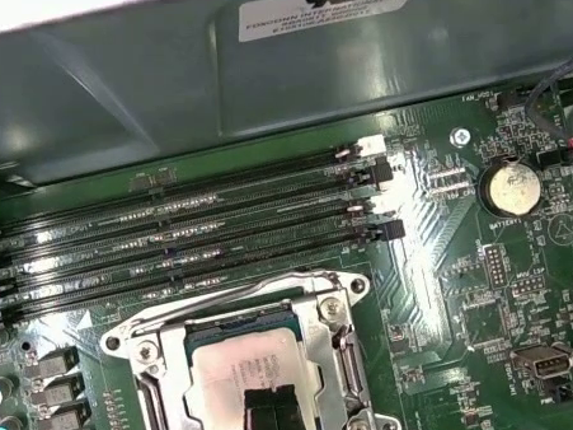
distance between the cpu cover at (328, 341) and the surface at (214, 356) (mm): 42
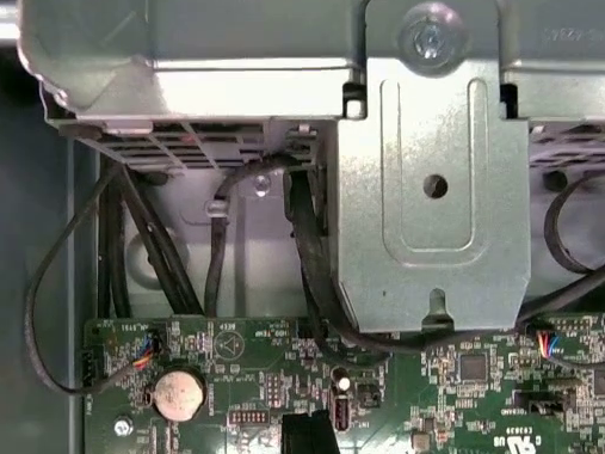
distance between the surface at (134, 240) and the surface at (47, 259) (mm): 52
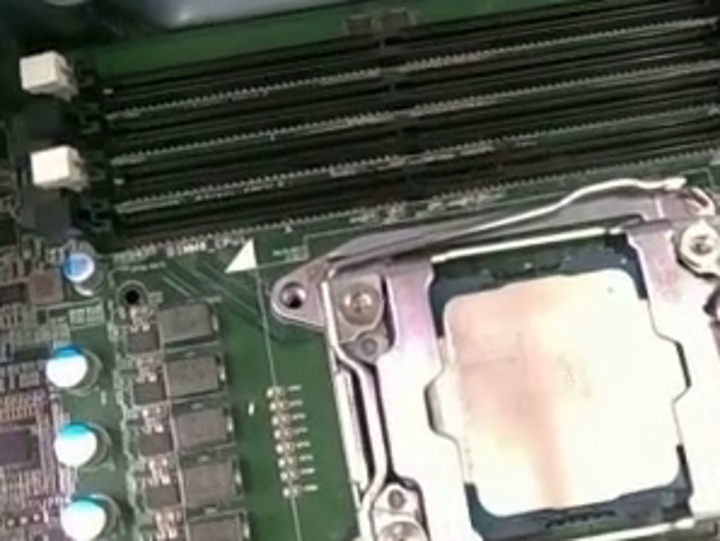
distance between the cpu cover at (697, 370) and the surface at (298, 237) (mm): 83
